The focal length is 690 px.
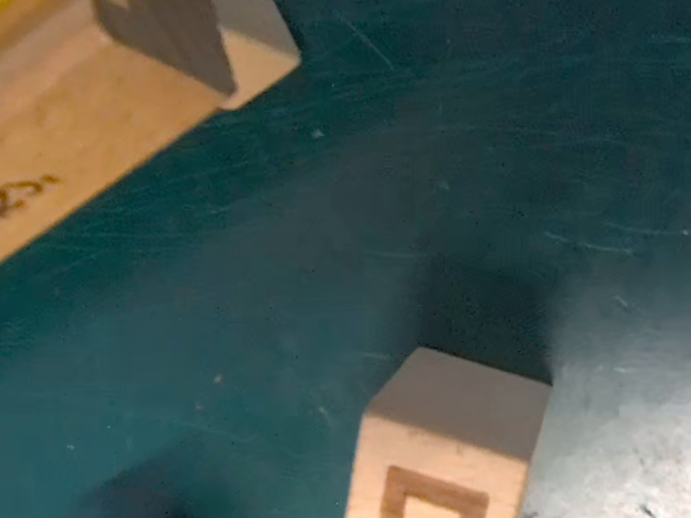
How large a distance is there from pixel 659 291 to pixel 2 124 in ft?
0.350

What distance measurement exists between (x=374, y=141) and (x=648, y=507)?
93mm

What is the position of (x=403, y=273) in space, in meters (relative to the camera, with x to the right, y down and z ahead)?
(0.013, 0.003, 0.149)

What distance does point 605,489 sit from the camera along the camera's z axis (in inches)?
5.51

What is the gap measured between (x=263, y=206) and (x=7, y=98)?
65 mm

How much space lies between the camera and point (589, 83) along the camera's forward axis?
0.126 metres

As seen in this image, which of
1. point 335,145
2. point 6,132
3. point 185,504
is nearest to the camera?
point 6,132

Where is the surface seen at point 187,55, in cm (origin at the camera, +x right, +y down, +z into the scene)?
(-1.8, -2.4, 10.0)

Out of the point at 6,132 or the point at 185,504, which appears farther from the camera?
the point at 185,504

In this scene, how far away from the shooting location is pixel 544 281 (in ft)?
0.450

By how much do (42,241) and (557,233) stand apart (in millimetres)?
116

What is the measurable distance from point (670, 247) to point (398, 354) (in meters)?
0.062

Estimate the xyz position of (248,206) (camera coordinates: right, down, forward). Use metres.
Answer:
(-0.018, -0.010, 0.161)

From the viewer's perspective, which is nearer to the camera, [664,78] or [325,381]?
[664,78]

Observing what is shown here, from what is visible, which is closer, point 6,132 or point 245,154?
point 6,132

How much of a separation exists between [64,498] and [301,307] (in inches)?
3.19

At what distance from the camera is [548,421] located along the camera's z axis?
142mm

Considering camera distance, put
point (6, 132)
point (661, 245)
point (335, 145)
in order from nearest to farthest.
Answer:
point (6, 132)
point (661, 245)
point (335, 145)

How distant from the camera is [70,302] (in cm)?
18.3

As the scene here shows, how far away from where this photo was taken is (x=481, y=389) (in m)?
0.135

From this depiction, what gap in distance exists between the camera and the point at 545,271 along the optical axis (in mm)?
137

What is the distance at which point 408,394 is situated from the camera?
132 mm

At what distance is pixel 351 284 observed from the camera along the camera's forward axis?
155 millimetres
